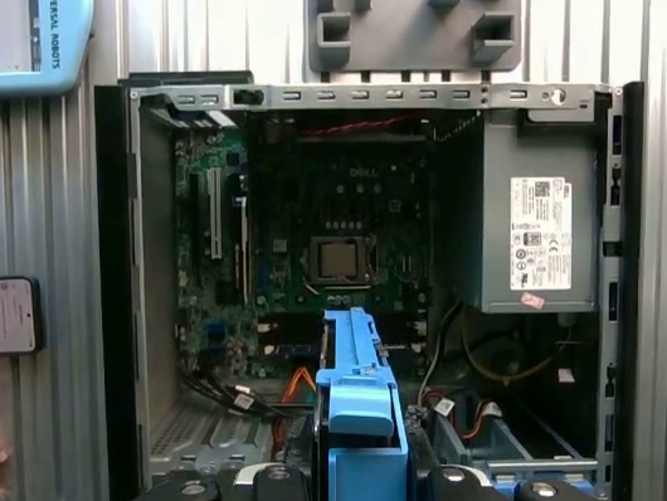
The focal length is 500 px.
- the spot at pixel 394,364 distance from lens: 49 centimetres
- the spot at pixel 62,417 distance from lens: 51 centimetres
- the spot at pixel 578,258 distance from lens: 34 centimetres
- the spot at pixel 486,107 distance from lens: 32 centimetres
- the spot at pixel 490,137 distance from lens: 34 centimetres
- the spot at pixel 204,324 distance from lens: 48 centimetres
